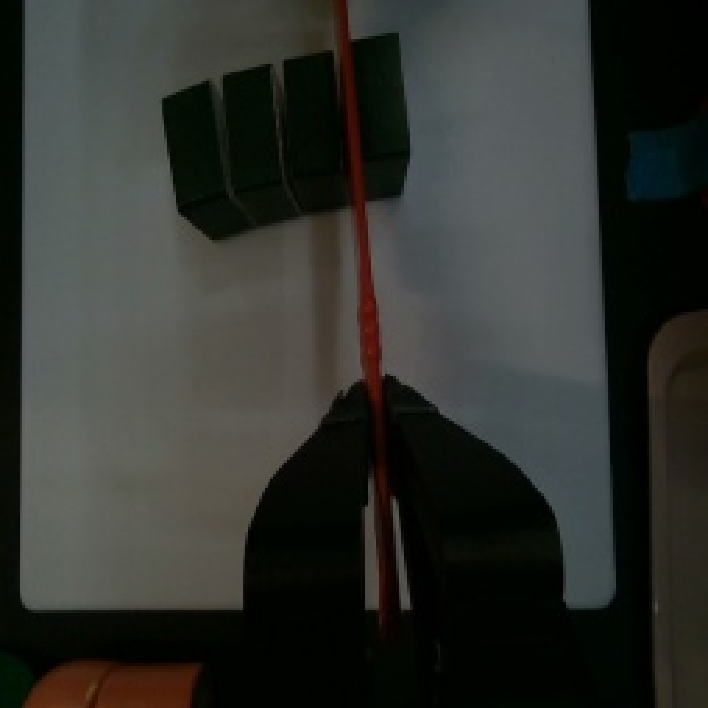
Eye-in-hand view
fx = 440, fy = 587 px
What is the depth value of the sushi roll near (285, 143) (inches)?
Depth: 6.7 in.
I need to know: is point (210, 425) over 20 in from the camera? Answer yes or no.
No
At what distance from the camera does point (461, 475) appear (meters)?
The depth is 0.084 m.
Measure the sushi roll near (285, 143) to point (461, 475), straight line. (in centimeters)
12.6 cm or so.
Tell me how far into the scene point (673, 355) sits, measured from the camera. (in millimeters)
The depth is 182 mm.
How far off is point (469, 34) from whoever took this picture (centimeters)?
Roughly 20.2 cm.
